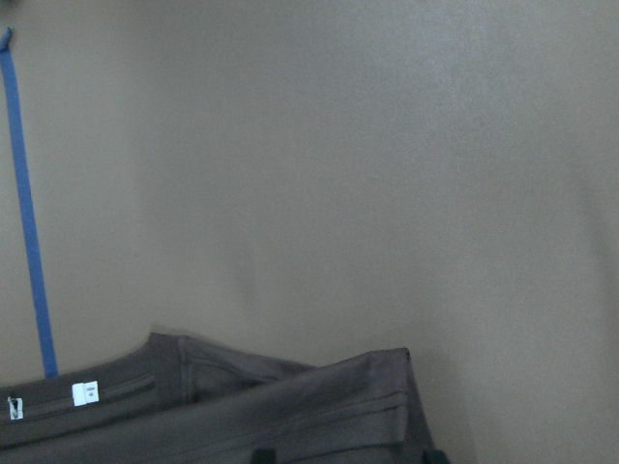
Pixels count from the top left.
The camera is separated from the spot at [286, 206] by 0.256 m.
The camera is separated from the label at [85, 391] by 0.277 m.
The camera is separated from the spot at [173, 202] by 0.271 m.
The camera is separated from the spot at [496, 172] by 0.233 m.
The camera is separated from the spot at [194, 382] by 0.262 m.
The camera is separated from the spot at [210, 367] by 0.260 m.
